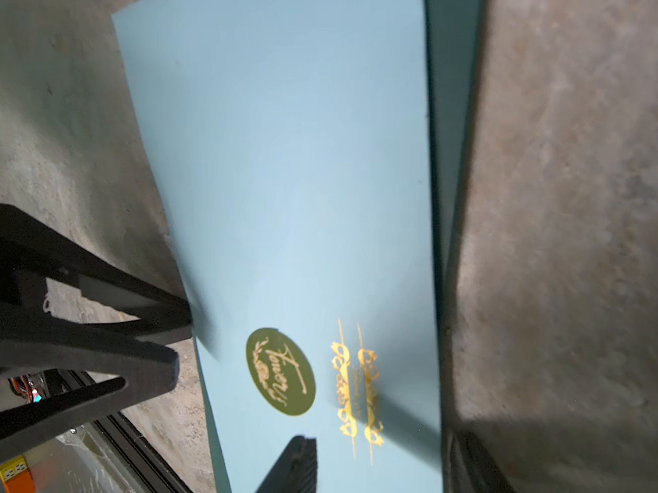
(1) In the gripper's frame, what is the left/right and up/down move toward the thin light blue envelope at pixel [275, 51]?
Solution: left by 2.7 centimetres, up by 9.1 centimetres
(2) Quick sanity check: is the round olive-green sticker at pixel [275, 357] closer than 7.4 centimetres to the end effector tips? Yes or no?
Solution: yes
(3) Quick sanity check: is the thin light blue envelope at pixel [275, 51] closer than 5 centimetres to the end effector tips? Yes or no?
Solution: no
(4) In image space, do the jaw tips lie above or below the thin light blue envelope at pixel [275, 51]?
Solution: below
